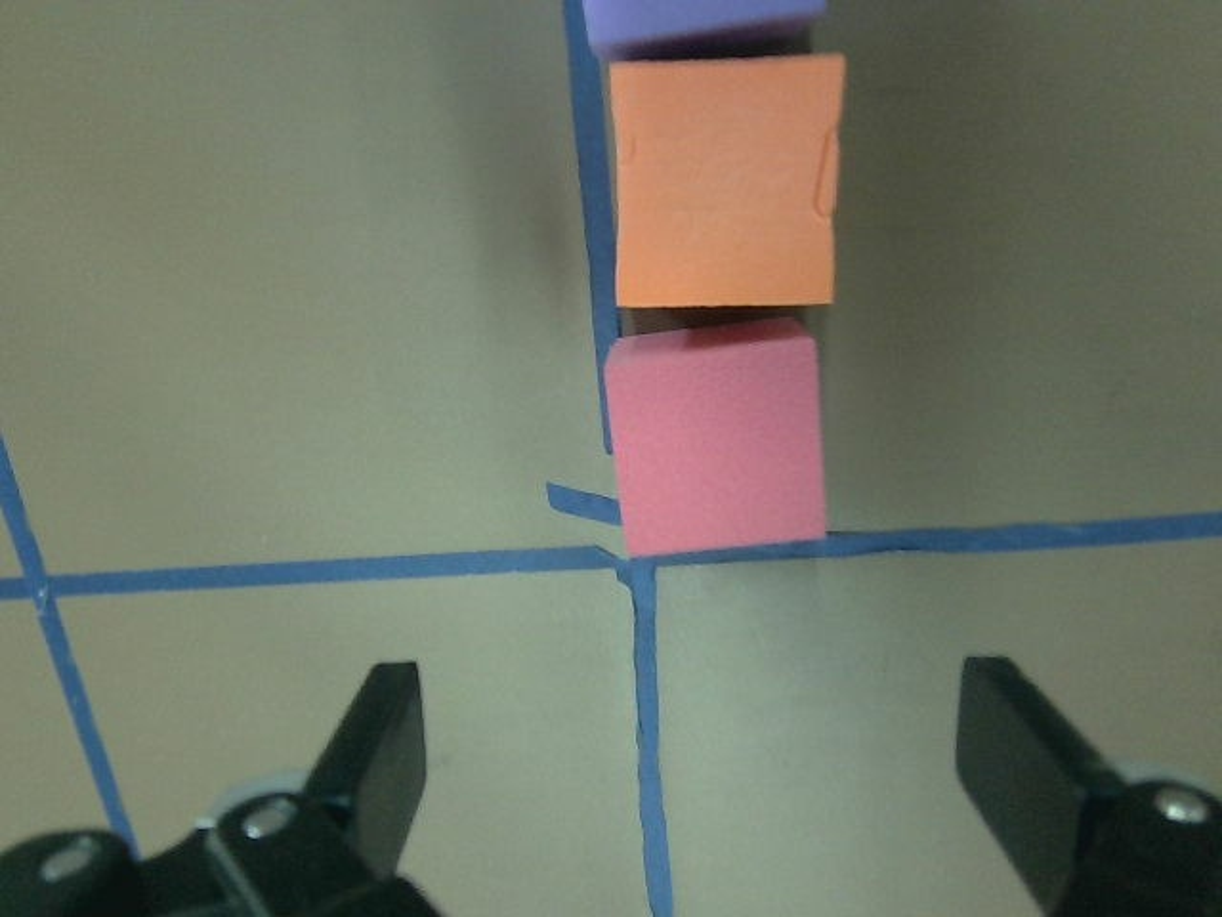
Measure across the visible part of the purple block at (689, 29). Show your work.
Actual size ≈ 5.6 cm
Edges: (589, 29), (800, 29)
Size in pixels = 800 − 589 = 211 px
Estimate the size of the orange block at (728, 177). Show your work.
Actual size ≈ 6.2 cm
Edges: (727, 61), (730, 305)
Size in pixels = √((730 − 727)² + (305 − 61)²) = 244 px
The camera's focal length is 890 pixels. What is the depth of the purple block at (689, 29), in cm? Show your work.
Depth = focal length × actual size / size in pixels = 890 × 5.6 / 211 = 23.6 cm
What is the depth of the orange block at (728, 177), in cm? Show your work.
Depth = focal length × actual size / size in pixels = 890 × 6.2 / 244 = 22.6 cm
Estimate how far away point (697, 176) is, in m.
0.233
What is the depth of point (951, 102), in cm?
27.8
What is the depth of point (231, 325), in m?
0.315
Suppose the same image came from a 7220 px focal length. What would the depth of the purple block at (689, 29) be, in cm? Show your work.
Depth = focal length × actual size / size in pixels = 7220 × 5.6 / 211 = 191.6 cm
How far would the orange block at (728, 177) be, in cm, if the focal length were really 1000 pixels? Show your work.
Depth = focal length × actual size / size in pixels = 1000 × 6.2 / 244 = 25.4 cm
